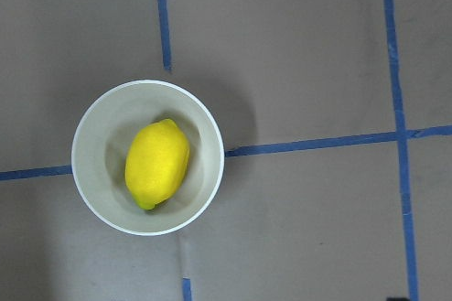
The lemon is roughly 75 millimetres across.
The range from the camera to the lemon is 421 millimetres.
